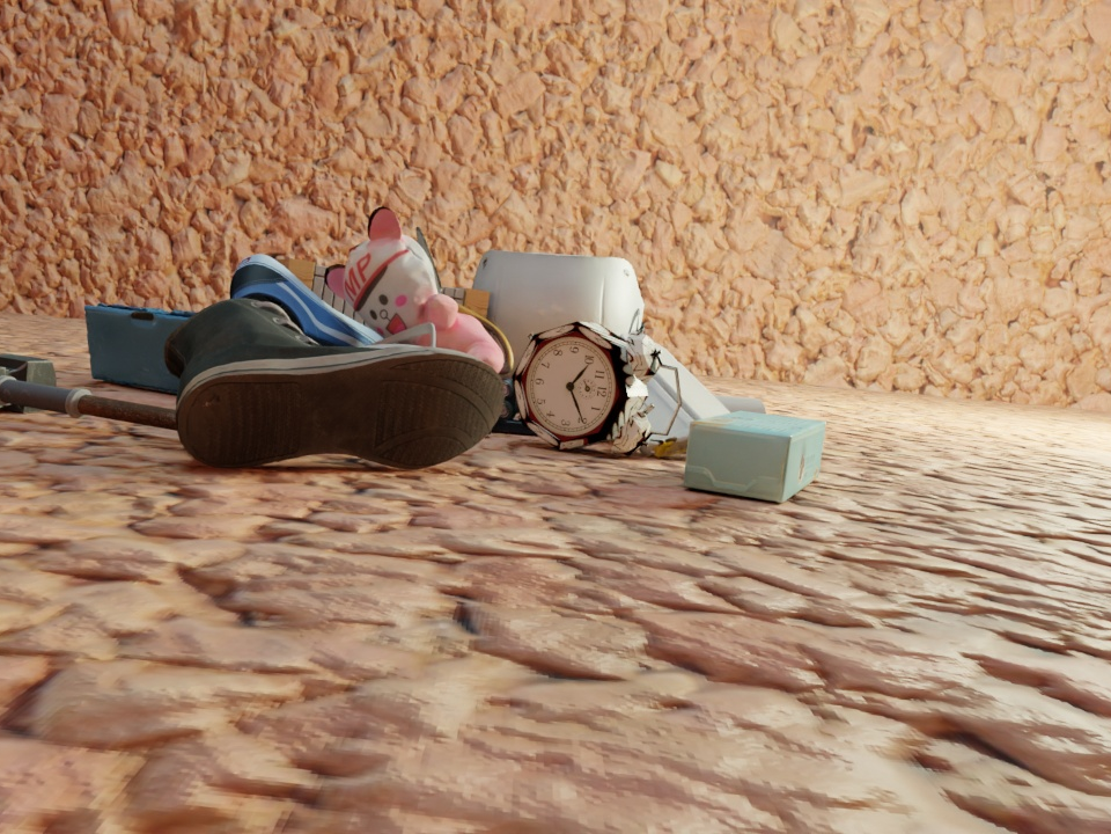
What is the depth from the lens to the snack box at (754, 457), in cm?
83.0
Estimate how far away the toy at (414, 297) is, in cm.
114.1
